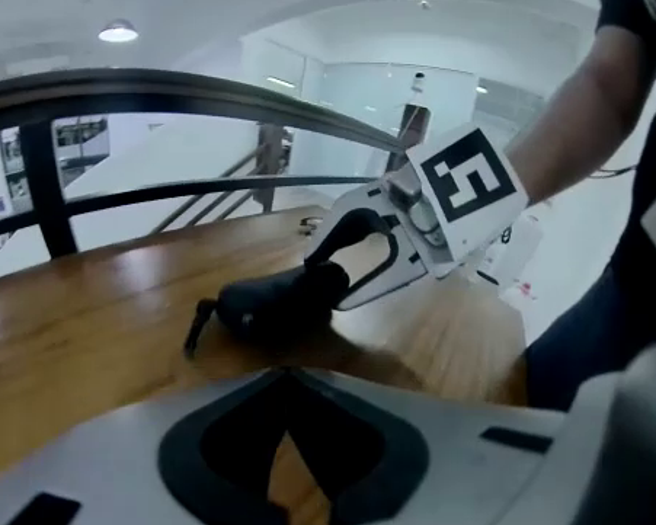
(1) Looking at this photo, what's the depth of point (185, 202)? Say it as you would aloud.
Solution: one hundred sixty-five centimetres
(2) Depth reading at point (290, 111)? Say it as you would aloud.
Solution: fifty centimetres
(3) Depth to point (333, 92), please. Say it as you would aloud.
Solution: three hundred thirty-four centimetres
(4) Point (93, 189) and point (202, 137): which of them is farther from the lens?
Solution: point (202, 137)
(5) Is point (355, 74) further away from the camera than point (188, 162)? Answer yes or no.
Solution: yes
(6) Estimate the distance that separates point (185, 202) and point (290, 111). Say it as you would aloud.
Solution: one hundred sixty-five centimetres
